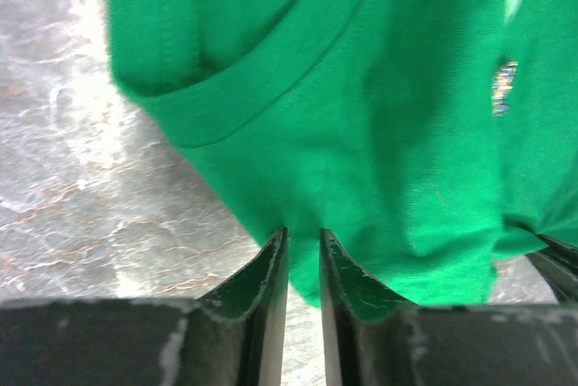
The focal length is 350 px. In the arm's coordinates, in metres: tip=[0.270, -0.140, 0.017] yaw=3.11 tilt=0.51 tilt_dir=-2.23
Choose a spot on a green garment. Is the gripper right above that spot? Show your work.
Green garment: pixel (318, 98)
Where the gripper would land: (303, 236)
Gap right in the picture ≈ 0.006 m
Gap up in the picture ≈ 0.058 m
Picture right, in the arm's axes = (cos(yaw), sin(yaw)) = (cos(3.11), sin(3.11)) = (-1.000, 0.032)
Picture up, in the arm's axes = (-sin(yaw), cos(yaw)) = (-0.032, -1.000)
Move = gap right × picture right + gap up × picture up = 0.006 × (-1.000, 0.032) + 0.058 × (-0.032, -1.000) = (-0.008, -0.058) m
Goal = tip + move = (0.270, -0.140) + (-0.008, -0.058) = (0.262, -0.198) m
Length of the move = √((-0.008)² + (-0.058)²) = 0.059 m
Lined up (within 0.02 m)? 0.059 ≥ 0.02, so no
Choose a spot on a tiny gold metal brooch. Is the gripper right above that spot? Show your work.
Tiny gold metal brooch: pixel (502, 86)
Where the gripper would land: (303, 236)
Gap right in the picture ≈ 0.090 m
Gap up in the picture ≈ 0.059 m
Picture right, in the arm's axes = (cos(yaw), sin(yaw)) = (cos(3.11), sin(3.11)) = (-1.000, 0.032)
Picture up, in the arm's axes = (-sin(yaw), cos(yaw)) = (-0.032, -1.000)
Move = gap right × picture right + gap up × picture up = 0.090 × (-1.000, 0.032) + 0.059 × (-0.032, -1.000) = (-0.092, -0.056) m
Goal = tip + move = (0.270, -0.140) + (-0.092, -0.056) = (0.178, -0.196) m
Length of the move = √((-0.092)² + (-0.056)²) = 0.108 m
Lined up (within 0.02 m)? 0.108 ≥ 0.02, so no
